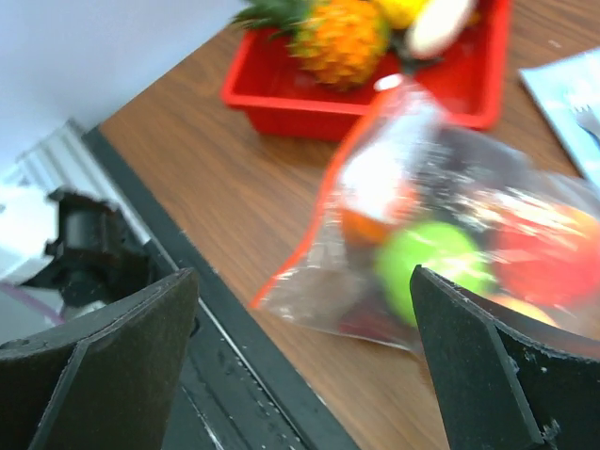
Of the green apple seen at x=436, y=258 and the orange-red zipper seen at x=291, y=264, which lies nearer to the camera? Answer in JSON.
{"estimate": "green apple"}

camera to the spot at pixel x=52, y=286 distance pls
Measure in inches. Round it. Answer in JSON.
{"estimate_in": 12}

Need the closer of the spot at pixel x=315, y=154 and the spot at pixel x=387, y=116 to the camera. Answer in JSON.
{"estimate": "spot at pixel x=387, y=116"}

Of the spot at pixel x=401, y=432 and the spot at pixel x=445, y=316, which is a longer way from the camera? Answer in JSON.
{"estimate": "spot at pixel x=401, y=432"}

